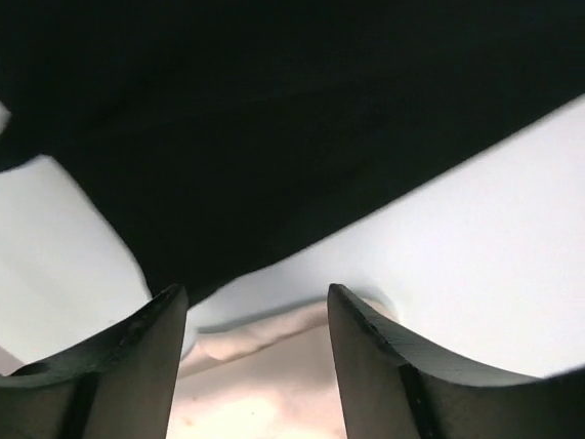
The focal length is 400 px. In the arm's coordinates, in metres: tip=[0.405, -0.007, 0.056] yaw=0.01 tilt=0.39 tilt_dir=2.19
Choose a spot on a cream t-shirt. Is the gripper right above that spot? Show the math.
Cream t-shirt: at (257, 420)
Spot straight below the gripper: (275, 243)
Gap right in the picture ≈ -0.005 m
Gap up in the picture ≈ -0.103 m
Picture right, in the arm's axes = (cos(yaw), sin(yaw)) = (cos(0.01), sin(0.01)) = (1.000, 0.010)
Picture up, in the arm's axes = (-sin(yaw), cos(yaw)) = (-0.010, 1.000)
Move = gap right · picture right + gap up · picture up = -0.005 · (1.000, 0.010) + (-0.103) · (-0.010, 1.000) = (-0.004, -0.103) m
Goal = tip + move = (0.405, -0.007) + (-0.004, -0.103) = (0.401, -0.110) m
Length of the move = √((-0.004)² + (-0.103)²) = 0.103 m
Lined up (within 0.02 m)? 0.103 ≥ 0.02, so no
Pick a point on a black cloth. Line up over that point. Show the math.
Black cloth: at (267, 122)
Spot straight below the gripper: (275, 243)
Gap right in the picture ≈ -0.003 m
Gap up in the picture ≈ 0.055 m
Picture right, in the arm's axes = (cos(yaw), sin(yaw)) = (cos(0.01), sin(0.01)) = (1.000, 0.010)
Picture up, in the arm's axes = (-sin(yaw), cos(yaw)) = (-0.010, 1.000)
Move = gap right · picture right + gap up · picture up = -0.003 · (1.000, 0.010) + 0.055 · (-0.010, 1.000) = (-0.004, 0.055) m
Goal = tip + move = (0.405, -0.007) + (-0.004, 0.055) = (0.401, 0.048) m
Length of the move = √((-0.004)² + 0.055²) = 0.055 m
Lined up before the move (within 0.02 m)? 0.055 ≥ 0.02, so no
